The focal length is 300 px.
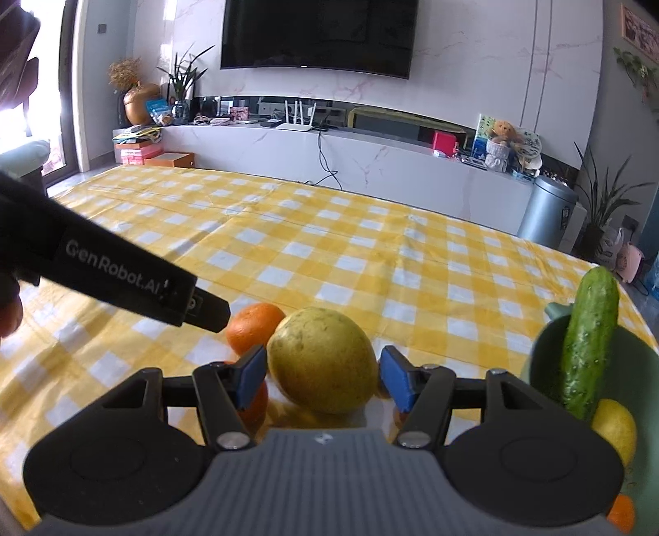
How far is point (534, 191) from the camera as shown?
1236mm

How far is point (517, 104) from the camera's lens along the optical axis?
132.7 centimetres

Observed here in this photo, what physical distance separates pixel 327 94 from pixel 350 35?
0.420 metres

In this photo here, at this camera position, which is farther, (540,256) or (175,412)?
(540,256)

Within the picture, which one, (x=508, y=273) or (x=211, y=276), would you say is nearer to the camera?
(x=211, y=276)

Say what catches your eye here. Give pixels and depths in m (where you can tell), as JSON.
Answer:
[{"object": "large yellow-green fruit", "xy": [323, 363], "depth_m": 0.155}, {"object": "cucumber", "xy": [587, 346]}]

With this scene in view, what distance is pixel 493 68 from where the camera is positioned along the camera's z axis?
1263mm

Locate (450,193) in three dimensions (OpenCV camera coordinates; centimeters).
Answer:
(68.1, -45.3, 153.3)

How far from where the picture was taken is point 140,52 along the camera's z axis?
1717 millimetres

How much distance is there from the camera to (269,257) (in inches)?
13.10

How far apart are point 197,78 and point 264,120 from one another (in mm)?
680

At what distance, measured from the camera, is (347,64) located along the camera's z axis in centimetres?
145.7

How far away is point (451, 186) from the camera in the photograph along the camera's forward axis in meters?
1.515

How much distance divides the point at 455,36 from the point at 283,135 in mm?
1186

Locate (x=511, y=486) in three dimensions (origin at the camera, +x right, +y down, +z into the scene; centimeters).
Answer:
(3.2, 3.6, 3.7)

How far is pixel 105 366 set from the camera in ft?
0.618

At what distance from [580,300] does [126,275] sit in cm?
23.5

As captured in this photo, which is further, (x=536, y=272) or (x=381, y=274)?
(x=536, y=272)
